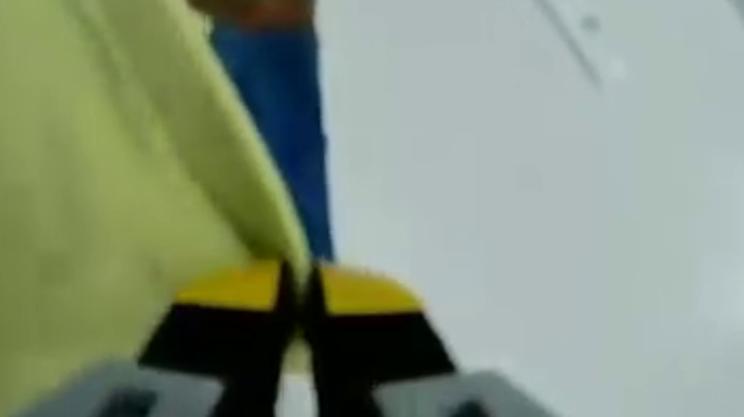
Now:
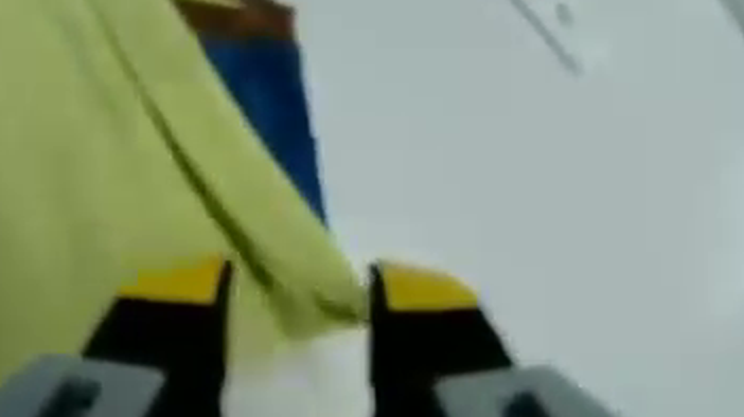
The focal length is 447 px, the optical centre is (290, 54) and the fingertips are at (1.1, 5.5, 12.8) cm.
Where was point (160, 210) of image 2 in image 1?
[165, 210]
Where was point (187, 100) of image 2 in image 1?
[192, 93]
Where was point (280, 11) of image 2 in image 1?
out of view
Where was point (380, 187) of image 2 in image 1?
[388, 192]
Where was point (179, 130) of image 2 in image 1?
[182, 124]
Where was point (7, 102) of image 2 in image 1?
[11, 85]
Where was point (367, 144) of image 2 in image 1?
[379, 146]
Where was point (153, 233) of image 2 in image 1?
[158, 235]
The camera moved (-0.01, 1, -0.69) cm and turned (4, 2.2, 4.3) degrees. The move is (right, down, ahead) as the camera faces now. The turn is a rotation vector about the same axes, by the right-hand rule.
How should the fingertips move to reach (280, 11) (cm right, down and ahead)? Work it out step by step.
Same point in image 1: out of view, so can't triangulate
Estimated depth ≈ 21.3 cm
Right of the camera = (x − centre x) × depth ÷ focal length = (280 − 290) × 21.3 ÷ 447 = -0.5 cm
Down from the camera = (y − centre y) × depth ÷ focal length = (11 − 54) × 21.3 ÷ 447 = -2.0 cm
Offset = (right, down, depth) − fingertips = (-0.5, -2.0, 21.3) − (1.1, 5.5, 12.8) = (-1.6, -7.5, 8.5) cm
Would closing now pinch that exact spot? no
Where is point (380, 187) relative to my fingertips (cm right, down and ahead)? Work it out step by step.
Same point in image 1: (388, 192)
Lens distortion: small
Corrected for the turn = (388, 192) rotated by (-4, -2.2, -4.3) degrees = (384, 218)
Shift in y = 218 − 187 = 31 px
Pixels from centre = 218 − 54 = 164 px
Depth = (focal length × move down − pixels from centre × move ahead) ÷ shift = (447 × 1 − 164 × (-0.69)) ÷ 31 = (447 − (-113.16)) ÷ 31 = 560.16 ÷ 31 = 18.1 cm
Right of the camera ≈ 3.8 cm
Down from the camera ≈ 5.7 cm
Offset = (right, down, depth) − fingertips = (3.8, 5.7, 18.1) − (1.1, 5.5, 12.8) = (2.7, 0.2, 5.3) cm
Would closing now pinch that exact spot? no
